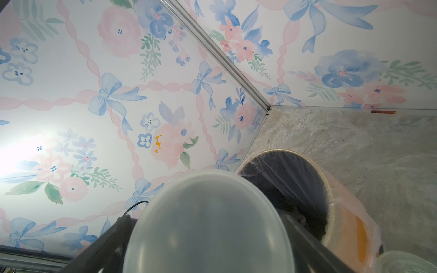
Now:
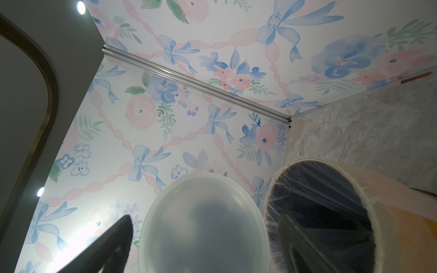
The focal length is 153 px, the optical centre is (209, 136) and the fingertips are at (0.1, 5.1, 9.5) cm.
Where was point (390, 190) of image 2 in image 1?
[346, 195]
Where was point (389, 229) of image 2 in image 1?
[339, 224]
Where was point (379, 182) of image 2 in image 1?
[341, 187]
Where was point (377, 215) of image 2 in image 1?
[335, 212]
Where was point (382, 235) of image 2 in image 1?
[333, 227]
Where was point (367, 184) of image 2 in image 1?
[334, 186]
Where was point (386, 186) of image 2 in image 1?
[344, 191]
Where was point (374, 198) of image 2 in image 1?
[338, 199]
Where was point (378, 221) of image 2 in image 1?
[334, 217]
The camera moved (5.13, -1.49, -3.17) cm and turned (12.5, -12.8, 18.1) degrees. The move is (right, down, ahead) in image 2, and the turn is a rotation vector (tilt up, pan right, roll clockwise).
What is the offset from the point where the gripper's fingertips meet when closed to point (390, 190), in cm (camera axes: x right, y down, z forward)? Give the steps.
Same point in image 1: (346, 195)
Lens distortion: small
Without the rotation = (346, 195) rotated by (-12.5, 12.8, -18.1) degrees = (471, 189)
Disparity in x = 471 - 390 = 81 px
Pixels from centre = 471 - 209 = 262 px
Depth = (focal length · move right - pixels from centre · move ahead) / disparity = (153 · 5.13 - 262 · (-3.17)) / 81 = (784.89 - (-830.54)) / 81 = 1615.43 / 81 = 19.9 cm
Right of the camera ≈ 23.6 cm
Down from the camera ≈ 6.5 cm
Offset = (right, down, depth) - fingertips = (23.6, 6.5, 19.9) - (0.1, 5.1, 9.5) = (23.5, 1.4, 10.4) cm
Between the fingers? no
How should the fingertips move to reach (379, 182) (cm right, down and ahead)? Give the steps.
Same point in image 1: (341, 187)
Lens distortion: small
Without the rotation = (341, 187) rotated by (-12.5, 12.8, -18.1) degrees = (454, 179)
Disparity in x = 454 - 379 = 75 px
Pixels from centre = 454 - 209 = 245 px
Depth = (focal length · move right - pixels from centre · move ahead) / disparity = (153 · 5.13 - 245 · (-3.17)) / 75 = (784.89 - (-776.65)) / 75 = 1561.54 / 75 = 20.8 cm
Right of the camera ≈ 23.3 cm
Down from the camera ≈ 5.8 cm
Offset = (right, down, depth) - fingertips = (23.3, 5.8, 20.8) - (0.1, 5.1, 9.5) = (23.2, 0.7, 11.3) cm
Between the fingers? no
